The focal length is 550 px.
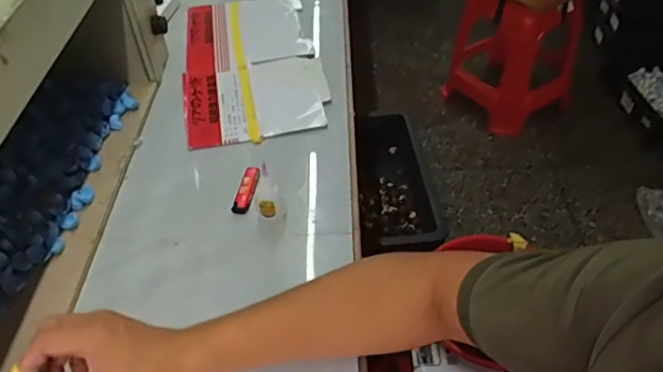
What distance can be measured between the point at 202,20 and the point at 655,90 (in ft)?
5.020

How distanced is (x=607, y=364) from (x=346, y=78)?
2.082ft

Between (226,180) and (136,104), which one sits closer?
(226,180)

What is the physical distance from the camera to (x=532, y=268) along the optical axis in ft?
1.366

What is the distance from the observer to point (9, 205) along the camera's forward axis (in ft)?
2.256

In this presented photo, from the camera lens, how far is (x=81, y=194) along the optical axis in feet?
2.272

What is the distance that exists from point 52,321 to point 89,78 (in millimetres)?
497

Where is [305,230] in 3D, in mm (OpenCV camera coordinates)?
(-31, 54, 664)

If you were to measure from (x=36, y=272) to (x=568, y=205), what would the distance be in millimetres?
1415

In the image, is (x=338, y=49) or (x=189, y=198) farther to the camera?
(x=338, y=49)

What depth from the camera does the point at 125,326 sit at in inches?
18.48

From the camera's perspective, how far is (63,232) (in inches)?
26.11

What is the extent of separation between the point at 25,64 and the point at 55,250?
0.231 metres

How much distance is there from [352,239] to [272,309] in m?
0.189

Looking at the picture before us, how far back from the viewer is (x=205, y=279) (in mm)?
656

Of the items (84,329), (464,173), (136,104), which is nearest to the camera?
(84,329)

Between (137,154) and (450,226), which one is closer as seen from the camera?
(137,154)

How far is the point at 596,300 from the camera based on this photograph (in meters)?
0.338

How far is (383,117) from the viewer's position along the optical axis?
128.2cm

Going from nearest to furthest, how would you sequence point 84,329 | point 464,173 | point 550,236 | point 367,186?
point 84,329 → point 367,186 → point 550,236 → point 464,173

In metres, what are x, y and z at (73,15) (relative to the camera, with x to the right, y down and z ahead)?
(-0.290, -0.192, 0.619)

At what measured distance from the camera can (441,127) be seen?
74.48 inches

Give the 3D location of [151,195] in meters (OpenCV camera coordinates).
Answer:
(-0.236, 0.013, 0.722)
